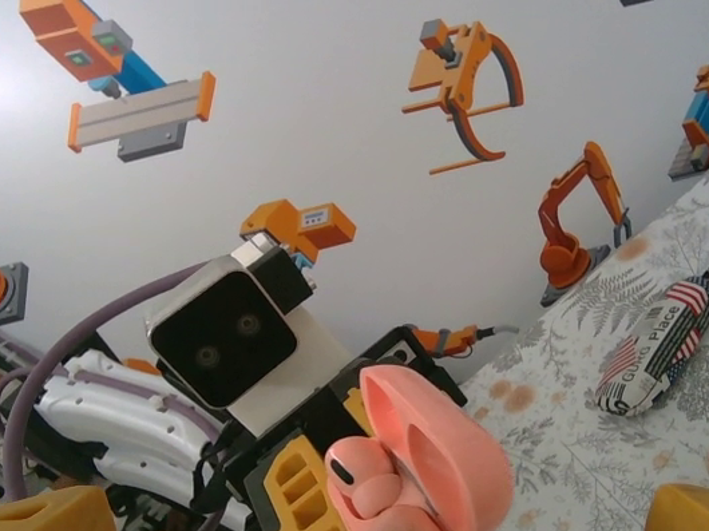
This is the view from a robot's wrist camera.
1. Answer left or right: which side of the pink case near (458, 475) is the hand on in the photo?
Left.
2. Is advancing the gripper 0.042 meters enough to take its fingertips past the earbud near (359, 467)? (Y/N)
Y.
